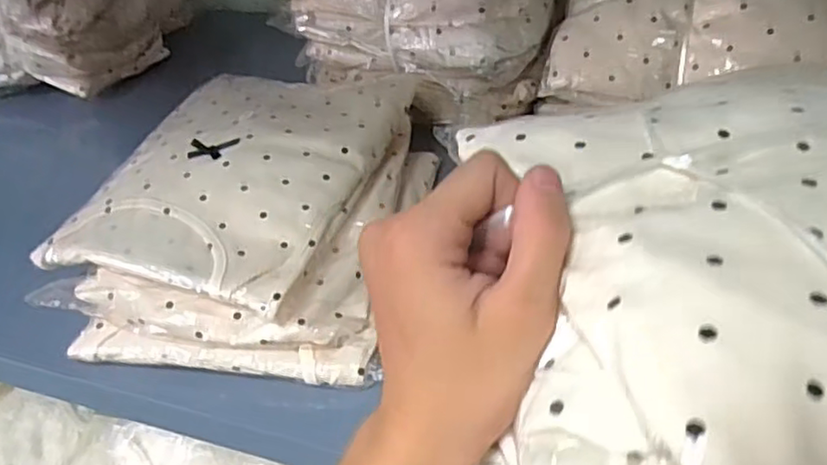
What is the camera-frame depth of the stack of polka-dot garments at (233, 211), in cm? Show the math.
Edges: (31, 300), (416, 81)
Actual span parallel to the image plane: about 33.7 cm
Span in pixels = sqrt((416 - 31)^2 + (300 - 81)^2) = 443 px
Focal length: about 650 px
Depth = focal length * actual span / span in pixels = 650 * 33.7 / 443 = 49.4 cm
